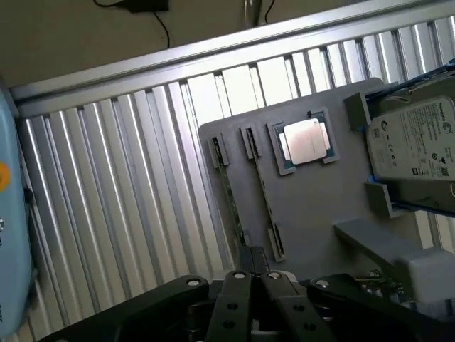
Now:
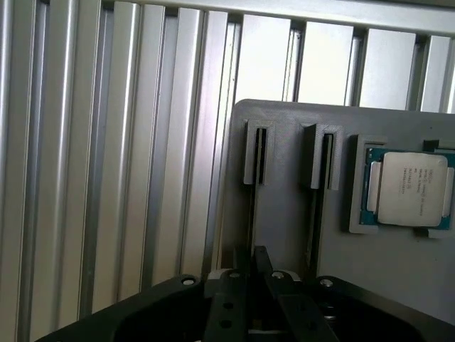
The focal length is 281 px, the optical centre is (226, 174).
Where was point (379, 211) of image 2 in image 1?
[292, 158]
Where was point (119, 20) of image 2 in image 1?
[122, 106]
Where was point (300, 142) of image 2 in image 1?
[240, 137]
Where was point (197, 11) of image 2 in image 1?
[162, 87]
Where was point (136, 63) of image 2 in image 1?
[139, 125]
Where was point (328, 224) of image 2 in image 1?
[271, 175]
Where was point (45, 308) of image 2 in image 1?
[134, 275]
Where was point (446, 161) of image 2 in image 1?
[317, 120]
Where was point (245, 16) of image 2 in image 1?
[188, 79]
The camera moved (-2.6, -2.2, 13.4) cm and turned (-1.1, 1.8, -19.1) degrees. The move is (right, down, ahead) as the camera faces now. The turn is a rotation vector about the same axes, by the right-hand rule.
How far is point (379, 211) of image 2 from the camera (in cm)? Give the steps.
Same point in image 1: (292, 158)
Lens distortion: small
Without the rotation = (292, 158) rotated by (1.1, -1.8, 19.1) degrees = (285, 174)
Shift in x = 285 - 379 = -94 px
Pixels from centre = 285 - 226 = 59 px
Depth = (focal length · move right - pixels from centre · move ahead) / shift = (281 · (-2.6) - 59 · 13.4) / (-94) = (-730.6 - 790.6) / (-94) = -1521.2 / (-94) = 16.2 cm
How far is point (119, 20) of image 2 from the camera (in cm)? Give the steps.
Same point in image 1: (122, 106)
Lens distortion: small
Without the rotation = (122, 106) rotated by (1.1, -1.8, 19.1) degrees = (141, 67)
Shift in y = 67 - 20 = 47 px
Pixels from centre = 67 - 174 = -107 px
Depth = (focal length · move down - pixels from centre · move ahead) / shift = (281 · (-2.2) - (-107) · 13.4) / 47 = (-618.2 - (-1433.8)) / 47 = 815.6 / 47 = 17.4 cm
